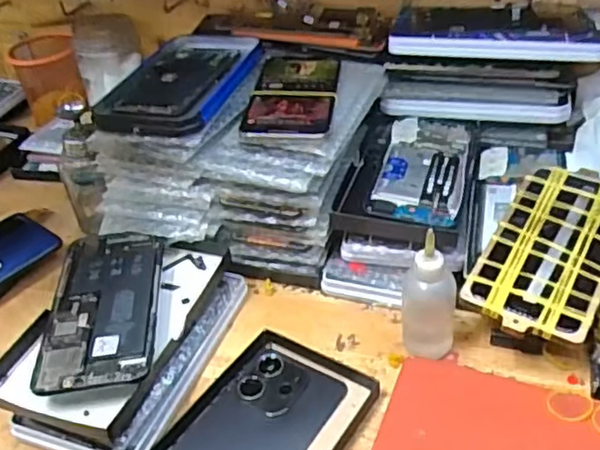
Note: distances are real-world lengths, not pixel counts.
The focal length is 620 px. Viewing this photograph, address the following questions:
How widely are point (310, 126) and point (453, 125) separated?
176 mm

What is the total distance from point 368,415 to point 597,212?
23.2 centimetres

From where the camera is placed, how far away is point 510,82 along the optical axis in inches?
22.15

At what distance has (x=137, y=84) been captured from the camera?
0.529 m

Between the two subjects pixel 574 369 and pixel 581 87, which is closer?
pixel 574 369

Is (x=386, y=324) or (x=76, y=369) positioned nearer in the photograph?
(x=76, y=369)

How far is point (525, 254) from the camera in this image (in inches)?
17.82

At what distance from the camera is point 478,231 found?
1.617ft

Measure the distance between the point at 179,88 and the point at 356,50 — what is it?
0.167 metres

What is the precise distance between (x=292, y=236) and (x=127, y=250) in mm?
129

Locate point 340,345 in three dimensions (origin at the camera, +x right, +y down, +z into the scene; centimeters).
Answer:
(3.0, 9.0, 46.6)

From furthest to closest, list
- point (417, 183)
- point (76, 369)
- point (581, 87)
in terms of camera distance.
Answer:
1. point (581, 87)
2. point (417, 183)
3. point (76, 369)

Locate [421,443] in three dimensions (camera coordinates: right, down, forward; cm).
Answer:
(7.6, 13.7, 39.2)

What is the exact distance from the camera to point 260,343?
0.464 m

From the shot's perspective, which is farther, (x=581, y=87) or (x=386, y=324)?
(x=581, y=87)

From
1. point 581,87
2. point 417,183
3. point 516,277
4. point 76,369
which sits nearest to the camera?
point 76,369

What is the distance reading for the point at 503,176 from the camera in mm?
534

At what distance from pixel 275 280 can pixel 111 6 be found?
0.387m

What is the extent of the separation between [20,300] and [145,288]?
146 mm

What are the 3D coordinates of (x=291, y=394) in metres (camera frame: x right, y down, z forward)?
(-0.006, 0.117, 0.432)

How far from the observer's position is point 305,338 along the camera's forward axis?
47.2cm

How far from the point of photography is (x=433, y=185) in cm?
50.9

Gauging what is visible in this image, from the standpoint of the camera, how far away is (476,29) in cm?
53.3
